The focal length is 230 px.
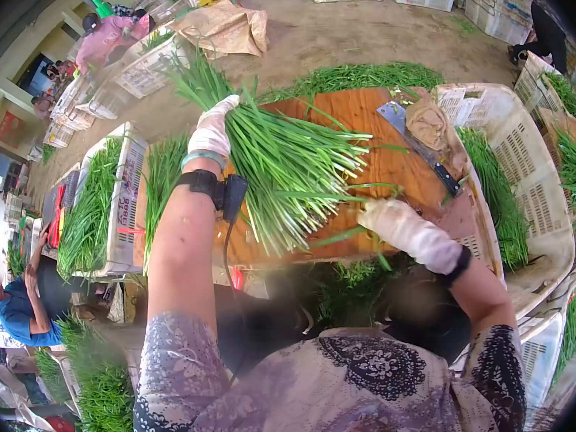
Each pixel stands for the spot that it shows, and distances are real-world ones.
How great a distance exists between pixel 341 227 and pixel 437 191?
22.6cm

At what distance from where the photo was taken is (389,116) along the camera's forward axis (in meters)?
0.454

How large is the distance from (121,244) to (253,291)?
1.778 ft

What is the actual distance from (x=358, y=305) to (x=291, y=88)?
1.004 meters

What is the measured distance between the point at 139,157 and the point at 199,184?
779 mm

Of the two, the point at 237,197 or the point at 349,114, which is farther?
the point at 349,114

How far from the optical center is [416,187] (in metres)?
0.406

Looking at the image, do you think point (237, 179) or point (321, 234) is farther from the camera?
point (321, 234)

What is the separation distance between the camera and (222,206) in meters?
0.318

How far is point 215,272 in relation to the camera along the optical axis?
84.1cm

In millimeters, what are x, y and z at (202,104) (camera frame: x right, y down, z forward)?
(-152, -200, 346)

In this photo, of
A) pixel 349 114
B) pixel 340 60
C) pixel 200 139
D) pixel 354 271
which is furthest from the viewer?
pixel 340 60

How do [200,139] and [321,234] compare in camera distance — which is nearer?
[200,139]

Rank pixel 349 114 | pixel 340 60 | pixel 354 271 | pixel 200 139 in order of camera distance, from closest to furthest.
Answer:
pixel 200 139 → pixel 349 114 → pixel 354 271 → pixel 340 60

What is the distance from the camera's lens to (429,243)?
28.3 cm

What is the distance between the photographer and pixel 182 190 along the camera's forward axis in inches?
11.07

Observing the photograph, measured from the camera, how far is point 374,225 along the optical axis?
0.350 m

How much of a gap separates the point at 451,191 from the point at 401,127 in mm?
183

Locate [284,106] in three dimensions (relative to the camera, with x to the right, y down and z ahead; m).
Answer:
(-0.007, -0.280, 0.527)

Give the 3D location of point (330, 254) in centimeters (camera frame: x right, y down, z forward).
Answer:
(8.3, 7.5, 42.6)

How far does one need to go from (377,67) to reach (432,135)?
0.677 meters

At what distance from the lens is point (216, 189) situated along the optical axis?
12.34 inches

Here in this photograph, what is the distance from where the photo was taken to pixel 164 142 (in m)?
0.592
